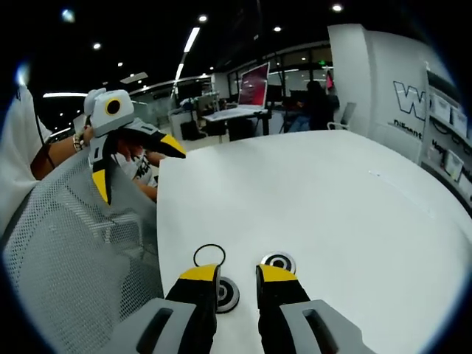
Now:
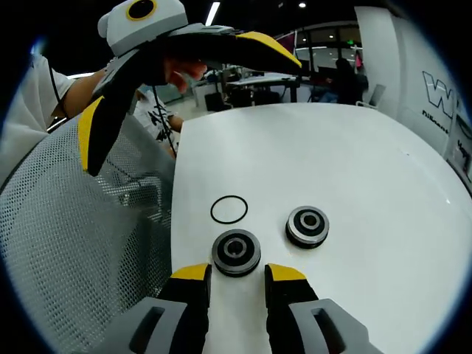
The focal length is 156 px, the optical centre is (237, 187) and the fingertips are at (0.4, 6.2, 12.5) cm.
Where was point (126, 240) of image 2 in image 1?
[112, 277]
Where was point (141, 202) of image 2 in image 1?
[123, 238]
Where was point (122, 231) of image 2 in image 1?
[108, 268]
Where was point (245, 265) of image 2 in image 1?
[228, 303]
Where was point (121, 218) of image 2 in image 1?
[106, 256]
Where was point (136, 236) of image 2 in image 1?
[122, 271]
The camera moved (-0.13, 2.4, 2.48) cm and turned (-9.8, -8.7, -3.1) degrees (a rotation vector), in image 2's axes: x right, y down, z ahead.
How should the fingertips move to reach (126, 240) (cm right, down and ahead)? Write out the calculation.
Match in image 1: (112, 277)
Lens distortion: too large to triangulate
Depth ≈ 13.7 cm
Right of the camera ≈ -12.7 cm
Down from the camera ≈ 6.0 cm
Offset = (right, down, depth) - fingertips = (-12.7, 6.0, 13.7) - (0.4, 6.2, 12.5) = (-13.1, -0.2, 1.2) cm
Between the fingers? no
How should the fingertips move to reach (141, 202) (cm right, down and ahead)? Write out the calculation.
Match in image 1: (123, 238)
Lens distortion: too large to triangulate
Depth ≈ 18.5 cm
Right of the camera ≈ -13.2 cm
Down from the camera ≈ 2.1 cm
Offset = (right, down, depth) - fingertips = (-13.2, 2.1, 18.5) - (0.4, 6.2, 12.5) = (-13.6, -4.1, 6.0) cm
Between the fingers? no
